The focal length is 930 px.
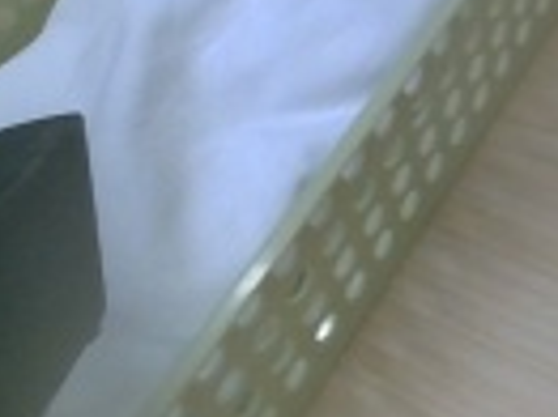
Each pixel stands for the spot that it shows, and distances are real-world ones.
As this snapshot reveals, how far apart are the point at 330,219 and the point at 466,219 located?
0.246ft

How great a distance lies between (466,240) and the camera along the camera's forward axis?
29.6cm

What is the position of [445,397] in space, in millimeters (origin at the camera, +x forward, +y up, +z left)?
(274, -55, -49)

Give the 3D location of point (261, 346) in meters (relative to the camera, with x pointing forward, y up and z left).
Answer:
(0.242, -0.034, 0.003)

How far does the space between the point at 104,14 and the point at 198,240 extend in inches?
3.95

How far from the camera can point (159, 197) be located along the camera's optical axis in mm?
290

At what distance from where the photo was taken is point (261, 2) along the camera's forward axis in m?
0.326

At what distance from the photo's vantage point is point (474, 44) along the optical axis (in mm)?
270

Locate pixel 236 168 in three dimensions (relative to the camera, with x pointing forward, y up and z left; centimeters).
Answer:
(30.0, 1.3, 1.2)

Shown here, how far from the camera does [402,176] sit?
27.3 centimetres

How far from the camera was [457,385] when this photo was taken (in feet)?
0.901

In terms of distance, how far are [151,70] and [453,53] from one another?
4.01 inches

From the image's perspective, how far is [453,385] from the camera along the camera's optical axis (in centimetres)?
27.5

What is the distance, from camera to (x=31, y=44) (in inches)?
14.28

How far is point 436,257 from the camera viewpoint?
297 mm

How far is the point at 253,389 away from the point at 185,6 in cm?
13.9
